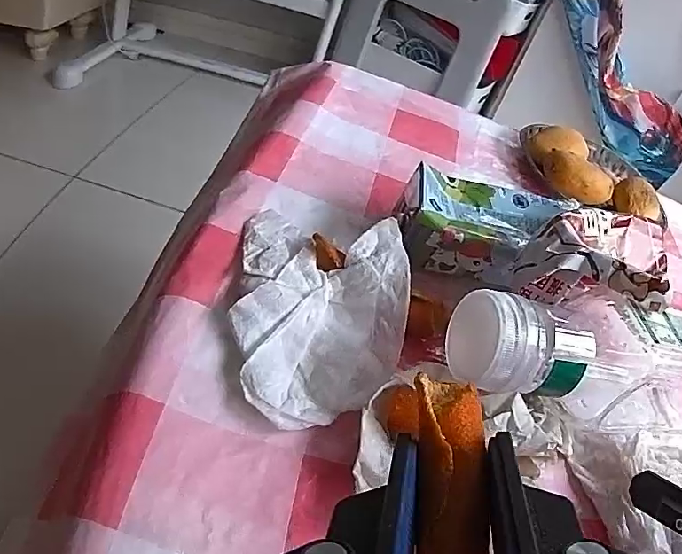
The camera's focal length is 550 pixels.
<question>how far is it the spot at pixel (x=244, y=3) to the crumpled white plastic bag at (x=316, y=331)
Measure in centimetres. Answer in JSON.</question>
<answer>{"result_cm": 142.7}</answer>
<question>Tell me if the pink-and-white checked cloth at (x=184, y=447) is farther away than the green-and-white carton at (x=466, y=210). Answer in JSON.</question>
<answer>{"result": false}</answer>
<question>Tell me which of the crumpled white plastic bag at (x=316, y=331) and the spot at pixel (x=511, y=326) is more distant from the lens. Answer in JSON.</question>
<answer>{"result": "crumpled white plastic bag at (x=316, y=331)"}</answer>
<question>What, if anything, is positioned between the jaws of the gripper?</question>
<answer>A piece of orange peel</answer>
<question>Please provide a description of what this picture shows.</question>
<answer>A gripper reaches over a table covered with a checked cloth, on which lie orange peel, crumpled white tissues, a clear plastic container, a carton, a wrapper and a dish of yellowish fruit.</answer>
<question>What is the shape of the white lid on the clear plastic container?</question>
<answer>The lid is round.</answer>
